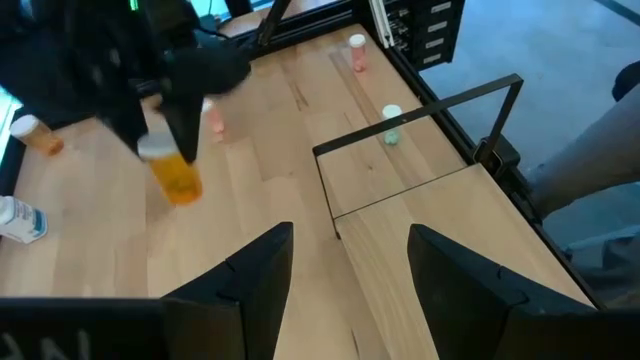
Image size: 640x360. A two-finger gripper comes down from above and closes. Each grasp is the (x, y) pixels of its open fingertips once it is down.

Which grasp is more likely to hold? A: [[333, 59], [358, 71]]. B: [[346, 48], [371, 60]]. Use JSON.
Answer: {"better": "B", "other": "misses"}

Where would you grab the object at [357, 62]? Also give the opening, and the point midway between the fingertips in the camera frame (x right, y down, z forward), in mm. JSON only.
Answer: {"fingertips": [[346, 56], [371, 52]], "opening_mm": 45, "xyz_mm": [63, -228, 572]}

